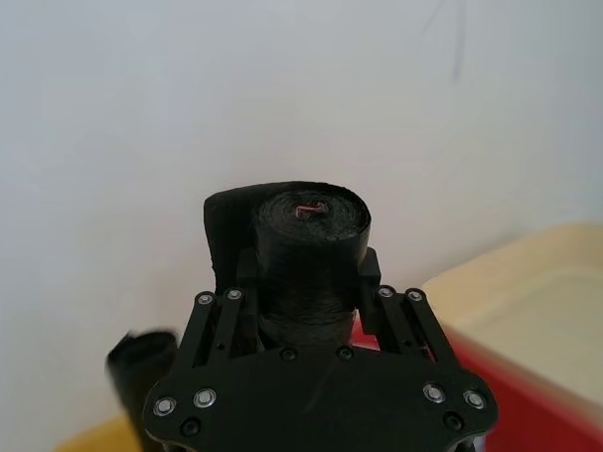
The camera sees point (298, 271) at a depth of 15.5cm.
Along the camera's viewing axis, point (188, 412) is 10.2cm out.
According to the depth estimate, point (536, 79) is 53.4cm from the camera.
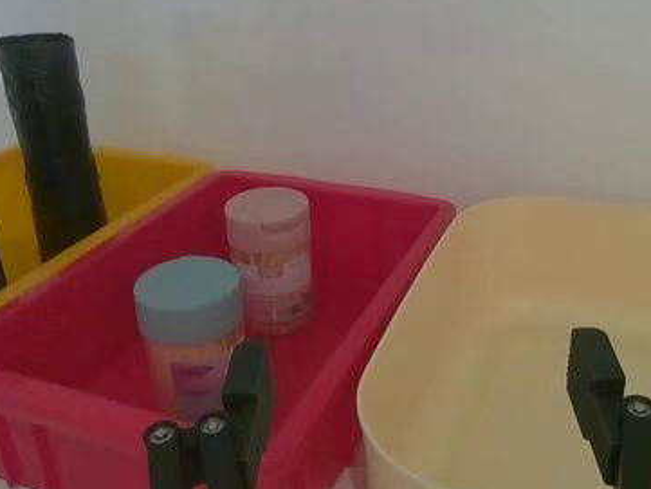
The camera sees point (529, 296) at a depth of 44.3cm.
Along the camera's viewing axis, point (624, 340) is 41.2cm out.
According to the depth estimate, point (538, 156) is 45.8cm from the camera.
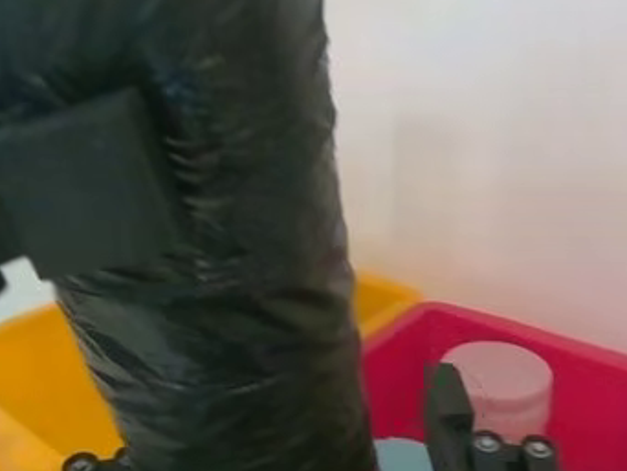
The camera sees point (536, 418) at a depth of 31.8cm.
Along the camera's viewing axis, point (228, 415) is 10.5cm out.
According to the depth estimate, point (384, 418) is 40.0cm from the camera.
